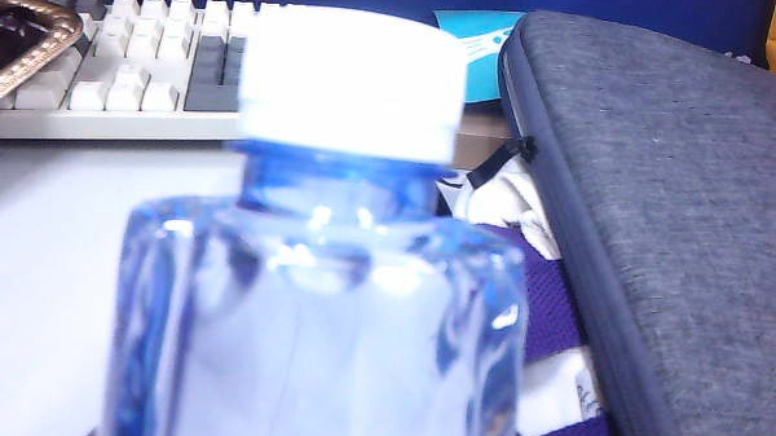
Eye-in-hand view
distance from fingertips to the keyboard at (150,71) - 0.33 meters
